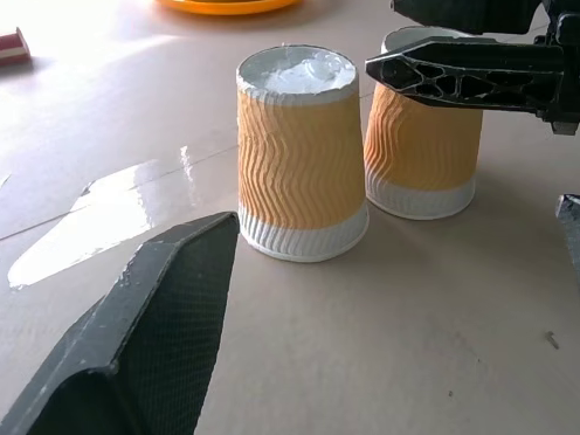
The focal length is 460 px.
**Question:** How long is it, the cup @ (x=302, y=175)?
**Answer:** 11.0 cm

**Question:** Do you know how wide the cup @ (x=302, y=175) is?
**Answer:** 6.1 cm

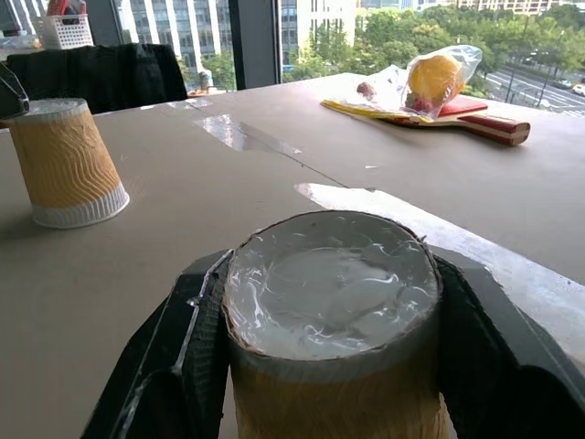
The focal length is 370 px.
**Question:** How long is it, the ribbed yellow-tan paper cup @ (x=74, y=185)?
**Answer:** 9.7 cm

